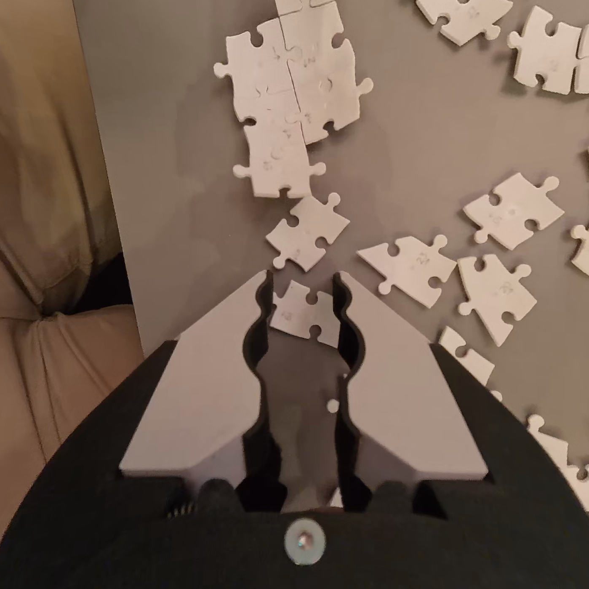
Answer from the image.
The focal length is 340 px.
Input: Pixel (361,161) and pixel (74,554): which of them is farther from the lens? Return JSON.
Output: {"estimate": "pixel (361,161)"}
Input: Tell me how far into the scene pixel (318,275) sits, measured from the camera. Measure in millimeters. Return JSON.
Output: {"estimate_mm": 156}
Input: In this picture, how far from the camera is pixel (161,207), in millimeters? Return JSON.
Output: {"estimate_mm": 165}
